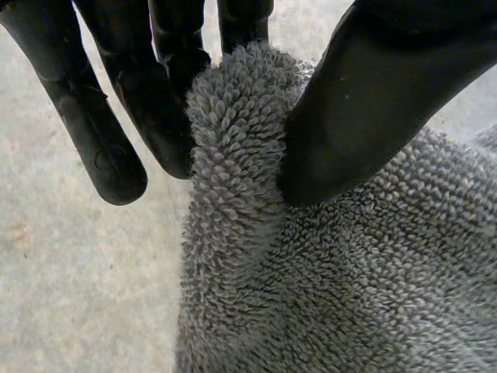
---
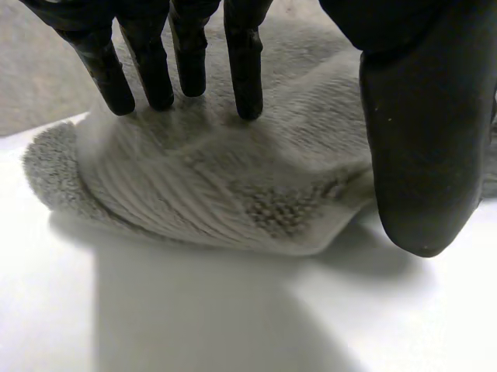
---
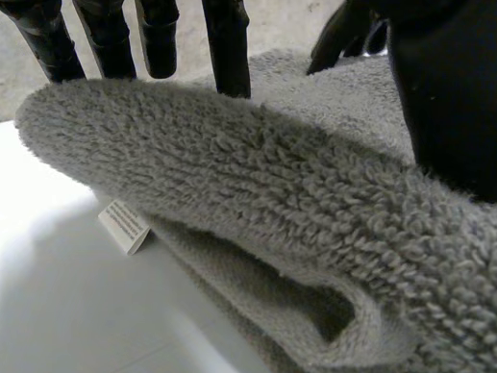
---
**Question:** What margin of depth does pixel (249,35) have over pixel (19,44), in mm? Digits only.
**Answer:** 196

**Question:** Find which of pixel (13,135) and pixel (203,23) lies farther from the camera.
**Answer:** pixel (203,23)

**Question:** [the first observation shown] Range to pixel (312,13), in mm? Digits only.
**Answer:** 813

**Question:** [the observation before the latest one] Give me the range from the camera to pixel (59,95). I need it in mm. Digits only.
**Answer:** 525

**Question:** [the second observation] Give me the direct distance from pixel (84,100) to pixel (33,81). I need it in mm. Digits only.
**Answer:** 77

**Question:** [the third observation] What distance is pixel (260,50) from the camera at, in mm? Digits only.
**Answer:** 721

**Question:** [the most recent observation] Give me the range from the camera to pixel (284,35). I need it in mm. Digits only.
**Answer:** 745

